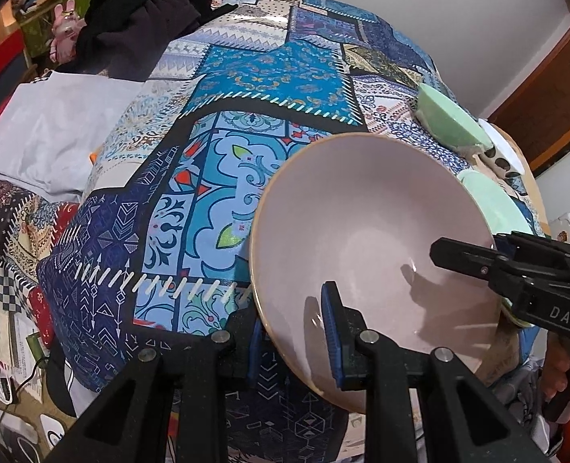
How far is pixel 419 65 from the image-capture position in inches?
18.78

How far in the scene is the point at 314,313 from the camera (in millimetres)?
126

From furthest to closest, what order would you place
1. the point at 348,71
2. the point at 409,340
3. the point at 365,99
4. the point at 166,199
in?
the point at 348,71, the point at 365,99, the point at 166,199, the point at 409,340

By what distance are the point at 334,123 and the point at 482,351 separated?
250mm

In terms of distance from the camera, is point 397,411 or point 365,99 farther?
point 365,99

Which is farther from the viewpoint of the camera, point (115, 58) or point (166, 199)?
point (115, 58)

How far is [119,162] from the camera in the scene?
190 millimetres

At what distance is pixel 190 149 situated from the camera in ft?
0.649

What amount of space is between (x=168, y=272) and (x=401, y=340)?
152 millimetres

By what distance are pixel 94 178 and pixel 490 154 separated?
57.3cm

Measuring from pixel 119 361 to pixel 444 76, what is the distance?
2282 millimetres

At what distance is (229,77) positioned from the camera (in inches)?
10.19

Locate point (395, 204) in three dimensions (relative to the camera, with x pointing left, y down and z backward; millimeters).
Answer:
(-76, -18, -159)

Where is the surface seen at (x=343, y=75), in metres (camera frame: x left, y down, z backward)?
(-0.089, -0.243, -0.324)

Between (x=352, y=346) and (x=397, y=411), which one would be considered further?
(x=352, y=346)

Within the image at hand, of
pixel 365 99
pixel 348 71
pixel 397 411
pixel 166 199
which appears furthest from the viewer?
pixel 348 71

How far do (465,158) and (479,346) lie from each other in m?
0.286

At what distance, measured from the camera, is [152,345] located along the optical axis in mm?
120

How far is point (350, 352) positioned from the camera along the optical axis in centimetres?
7.2

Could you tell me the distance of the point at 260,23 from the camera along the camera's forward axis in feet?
1.330

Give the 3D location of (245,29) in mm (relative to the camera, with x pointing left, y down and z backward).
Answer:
(89, -419, -386)

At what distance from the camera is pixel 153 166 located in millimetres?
190

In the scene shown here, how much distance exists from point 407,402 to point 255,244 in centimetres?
8.0
